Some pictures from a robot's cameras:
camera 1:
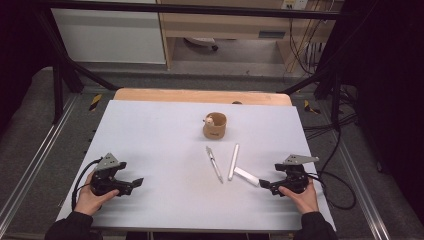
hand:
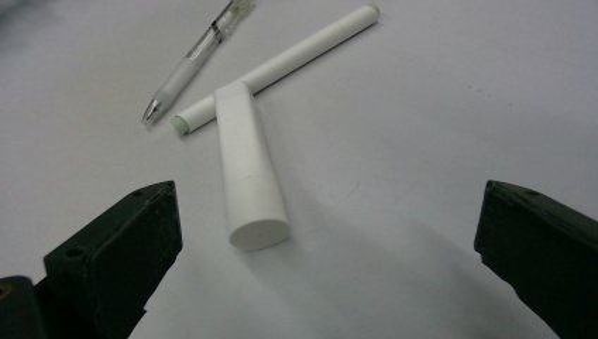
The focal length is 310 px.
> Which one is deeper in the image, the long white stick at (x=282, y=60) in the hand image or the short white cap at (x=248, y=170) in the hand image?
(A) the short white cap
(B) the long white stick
B
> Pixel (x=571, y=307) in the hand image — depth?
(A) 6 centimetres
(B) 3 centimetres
A
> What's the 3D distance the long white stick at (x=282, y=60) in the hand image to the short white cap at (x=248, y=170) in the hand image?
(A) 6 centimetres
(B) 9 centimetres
B
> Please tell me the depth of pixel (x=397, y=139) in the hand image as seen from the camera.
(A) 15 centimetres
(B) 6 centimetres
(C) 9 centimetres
A
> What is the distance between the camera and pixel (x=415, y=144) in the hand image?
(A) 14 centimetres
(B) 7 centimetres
A
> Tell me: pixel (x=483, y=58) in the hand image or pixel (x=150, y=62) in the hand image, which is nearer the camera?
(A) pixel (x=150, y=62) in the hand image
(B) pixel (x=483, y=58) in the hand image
B
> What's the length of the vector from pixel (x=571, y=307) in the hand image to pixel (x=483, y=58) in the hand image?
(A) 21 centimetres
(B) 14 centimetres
B
